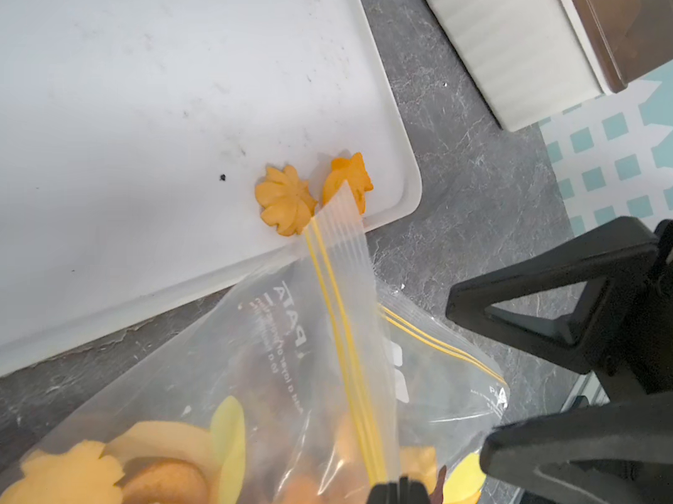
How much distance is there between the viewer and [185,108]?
25.2 cm

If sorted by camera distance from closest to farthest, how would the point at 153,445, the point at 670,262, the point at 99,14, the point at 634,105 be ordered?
1. the point at 670,262
2. the point at 153,445
3. the point at 99,14
4. the point at 634,105

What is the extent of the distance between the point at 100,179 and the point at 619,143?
64.7 centimetres

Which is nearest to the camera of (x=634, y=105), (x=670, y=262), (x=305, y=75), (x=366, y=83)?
(x=670, y=262)

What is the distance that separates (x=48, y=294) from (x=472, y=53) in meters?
0.448

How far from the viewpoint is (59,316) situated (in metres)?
0.195

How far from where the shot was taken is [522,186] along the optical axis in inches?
20.70

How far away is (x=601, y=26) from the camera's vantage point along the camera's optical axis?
0.383m

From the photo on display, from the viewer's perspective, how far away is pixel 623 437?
0.315 ft

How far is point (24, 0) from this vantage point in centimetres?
21.6

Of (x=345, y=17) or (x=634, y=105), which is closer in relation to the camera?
(x=345, y=17)

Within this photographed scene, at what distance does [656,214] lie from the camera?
55.7cm

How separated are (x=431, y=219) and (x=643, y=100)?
412 mm

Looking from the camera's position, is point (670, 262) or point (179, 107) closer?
point (670, 262)

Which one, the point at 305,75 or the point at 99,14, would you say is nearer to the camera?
the point at 99,14

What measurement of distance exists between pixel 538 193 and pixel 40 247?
547 millimetres

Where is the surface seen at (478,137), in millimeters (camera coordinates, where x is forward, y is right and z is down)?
(476, 167, -124)

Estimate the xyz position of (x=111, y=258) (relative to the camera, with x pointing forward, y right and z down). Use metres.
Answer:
(0.212, -0.102, 0.003)

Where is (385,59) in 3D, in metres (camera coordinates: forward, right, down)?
(0.395, 0.048, -0.167)

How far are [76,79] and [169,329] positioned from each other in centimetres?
11.9

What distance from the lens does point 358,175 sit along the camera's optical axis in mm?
311

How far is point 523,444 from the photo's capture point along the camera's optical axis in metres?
0.106

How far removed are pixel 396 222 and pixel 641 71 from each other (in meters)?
0.301
